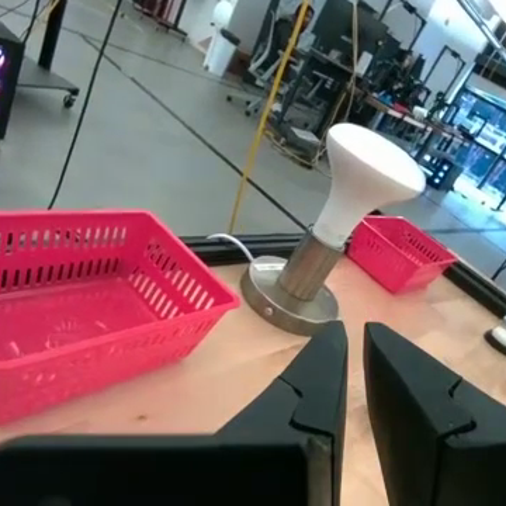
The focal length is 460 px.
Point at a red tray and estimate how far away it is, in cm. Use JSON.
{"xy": [55, 304], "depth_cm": 29.3}
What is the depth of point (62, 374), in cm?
21.6
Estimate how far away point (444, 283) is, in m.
0.734
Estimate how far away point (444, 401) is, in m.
0.068
